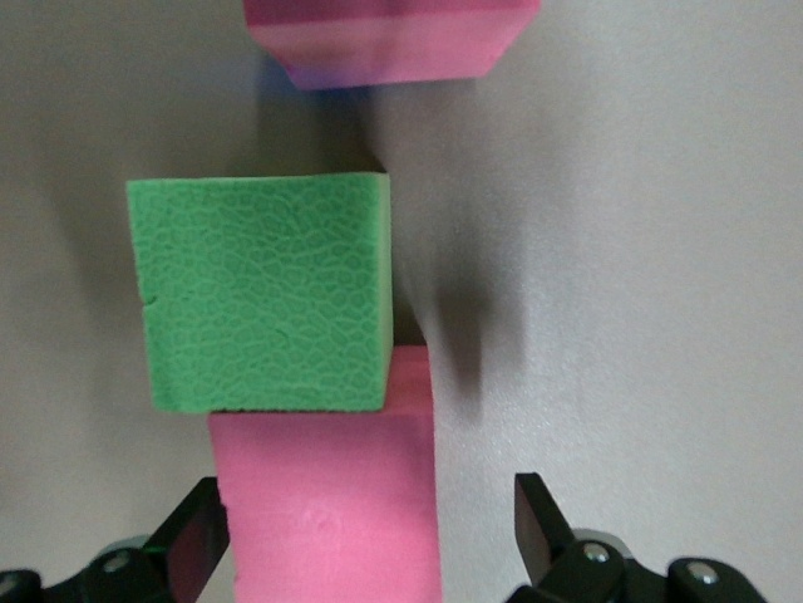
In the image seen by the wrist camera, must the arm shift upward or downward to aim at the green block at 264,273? up
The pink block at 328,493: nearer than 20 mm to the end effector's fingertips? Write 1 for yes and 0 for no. 0
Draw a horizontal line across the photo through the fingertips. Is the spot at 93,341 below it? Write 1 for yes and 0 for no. 0
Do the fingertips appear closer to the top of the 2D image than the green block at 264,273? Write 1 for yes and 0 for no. 0
